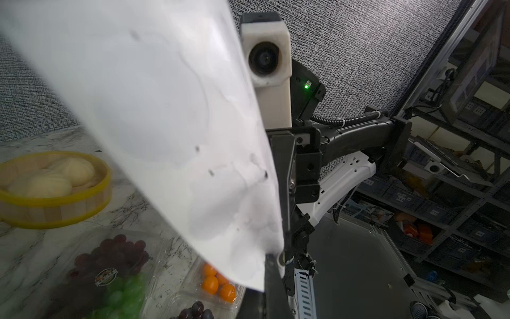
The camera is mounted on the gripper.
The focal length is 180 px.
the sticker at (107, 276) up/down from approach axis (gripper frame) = Down 15.9 cm.
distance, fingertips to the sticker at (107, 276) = 28.6 cm.
